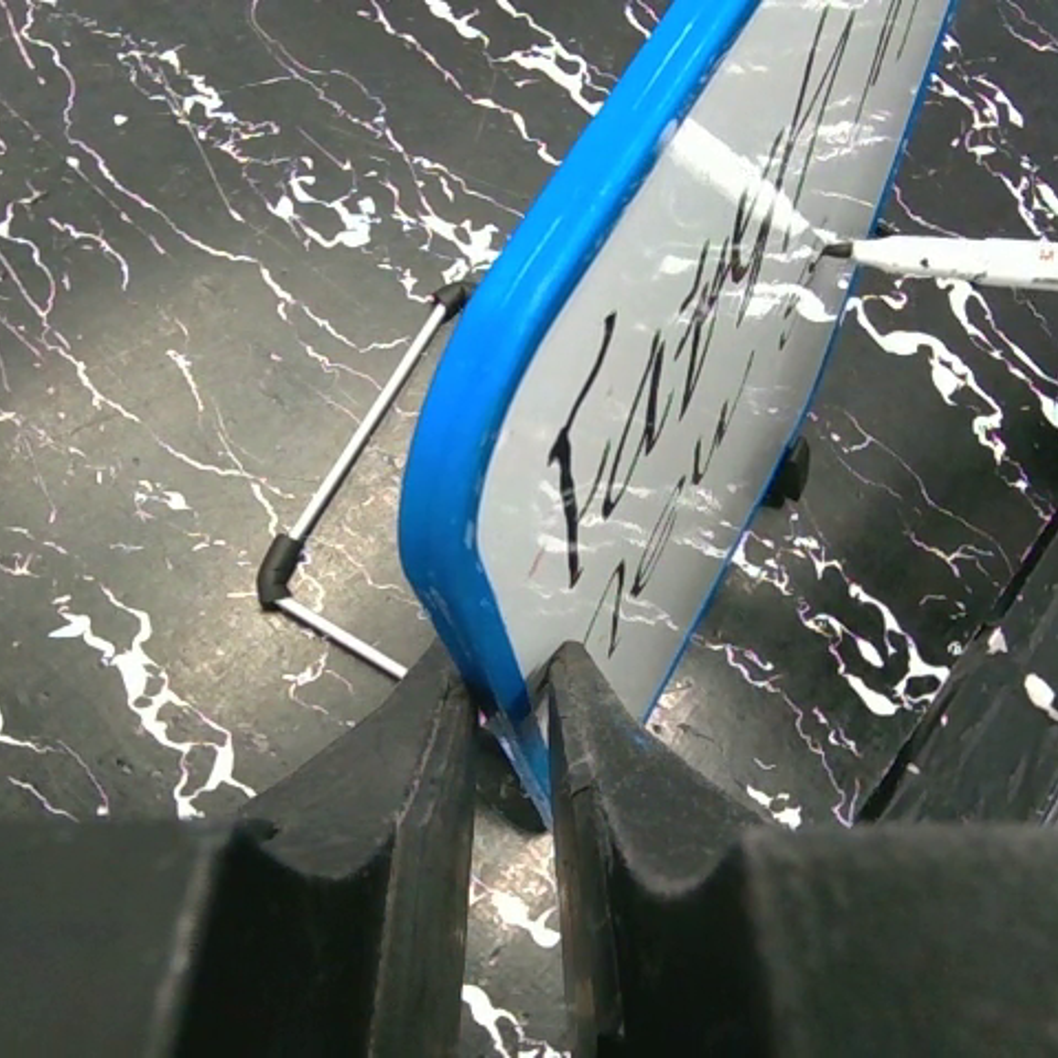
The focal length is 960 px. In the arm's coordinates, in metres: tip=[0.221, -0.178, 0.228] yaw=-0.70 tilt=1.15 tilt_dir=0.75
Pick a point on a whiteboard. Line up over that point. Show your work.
Whiteboard: pixel (642, 340)
Spot straight below the gripper: (509, 652)
Gap right in the picture ~ 0.002 m
Gap up in the picture ~ 0.028 m
Picture right, in the arm's axes = (cos(yaw), sin(yaw)) = (cos(-0.70), sin(-0.70)) = (0.765, -0.644)
Picture up, in the arm's axes = (-sin(yaw), cos(yaw)) = (0.644, 0.765)
Move = gap right * picture right + gap up * picture up = 0.002 * (0.765, -0.644) + 0.028 * (0.644, 0.765) = (0.020, 0.020) m
New position = tip + move = (0.221, -0.178) + (0.020, 0.020) = (0.241, -0.158) m
Length of the move = sqrt(0.020**2 + 0.020**2) = 0.028 m
Lined up to begin with (within 0.02 m)? 0.028 >= 0.02, so no
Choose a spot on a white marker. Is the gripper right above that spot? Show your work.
White marker: pixel (992, 263)
Spot straight below the gripper: (509, 652)
Gap right in the picture ~ 0.114 m
Gap up in the picture ~ 0.092 m
Picture right, in the arm's axes = (cos(yaw), sin(yaw)) = (cos(-0.70), sin(-0.70)) = (0.765, -0.644)
Picture up, in the arm's axes = (-sin(yaw), cos(yaw)) = (0.644, 0.765)
Move = gap right * picture right + gap up * picture up = 0.114 * (0.765, -0.644) + 0.092 * (0.644, 0.765) = (0.146, -0.003) m
New position = tip + move = (0.221, -0.178) + (0.146, -0.003) = (0.367, -0.181) m
Length of the move = sqrt(0.146**2 + (-0.003)**2) = 0.146 m
Lined up (within 0.02 m)? 0.146 >= 0.02, so no
